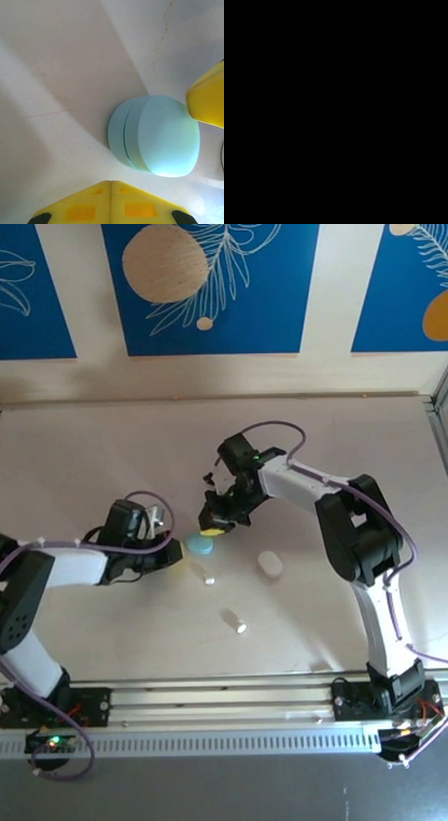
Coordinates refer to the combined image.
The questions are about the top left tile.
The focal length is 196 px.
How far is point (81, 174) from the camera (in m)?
0.10
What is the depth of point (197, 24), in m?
0.17
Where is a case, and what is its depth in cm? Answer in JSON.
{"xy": [157, 136], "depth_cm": 9.0}
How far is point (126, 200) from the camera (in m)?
0.07
